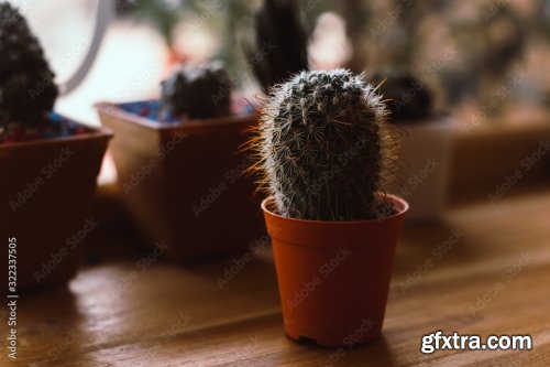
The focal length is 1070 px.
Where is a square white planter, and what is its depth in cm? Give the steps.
Pixel: (426, 166)
Edges: (420, 218), (430, 119)
Span in pixels = sqrt((430 - 420)^2 + (218 - 119)^2) = 100 px
Real span ≈ 5.7 cm
Depth = focal length * real span / span in pixels = 1070 * 5.7 / 100 = 61.0 cm
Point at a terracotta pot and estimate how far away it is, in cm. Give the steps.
Pixel: (187, 181)
Edges: (99, 104), (249, 243)
Span in pixels = sqrt((249 - 99)^2 + (243 - 104)^2) = 205 px
Real span ≈ 10.5 cm
Depth = focal length * real span / span in pixels = 1070 * 10.5 / 205 = 54.8 cm
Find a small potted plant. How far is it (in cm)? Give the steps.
Pixel: (329, 204)
Edges: (320, 72), (340, 345)
Span in pixels = sqrt((340 - 320)^2 + (345 - 72)^2) = 274 px
Real span ≈ 11.4 cm
Depth = focal length * real span / span in pixels = 1070 * 11.4 / 274 = 44.5 cm
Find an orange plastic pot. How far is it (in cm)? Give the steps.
Pixel: (333, 274)
Edges: (326, 345), (340, 222)
Span in pixels = sqrt((340 - 326)^2 + (345 - 222)^2) = 124 px
Real span ≈ 5.2 cm
Depth = focal length * real span / span in pixels = 1070 * 5.2 / 124 = 44.9 cm
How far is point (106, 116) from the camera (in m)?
0.58
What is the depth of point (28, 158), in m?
0.49
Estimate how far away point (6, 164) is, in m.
0.49
